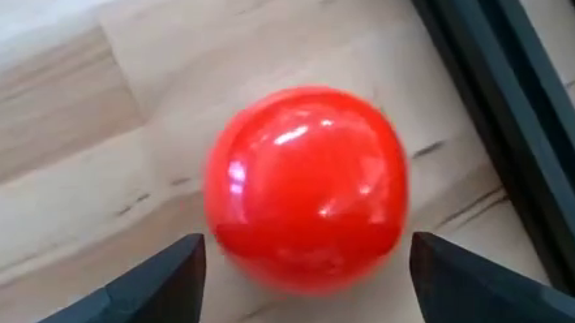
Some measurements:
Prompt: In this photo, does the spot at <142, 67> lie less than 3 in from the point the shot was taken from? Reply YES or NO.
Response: NO.

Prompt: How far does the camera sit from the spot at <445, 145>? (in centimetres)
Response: Around 14.8 cm.

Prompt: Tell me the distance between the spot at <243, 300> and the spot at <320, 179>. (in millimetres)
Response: Around 55 mm.

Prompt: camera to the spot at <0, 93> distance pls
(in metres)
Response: Around 0.135 m.

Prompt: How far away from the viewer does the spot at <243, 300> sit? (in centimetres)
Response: Around 13.3 cm.

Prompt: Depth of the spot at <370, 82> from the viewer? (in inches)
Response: Around 5.8 in.

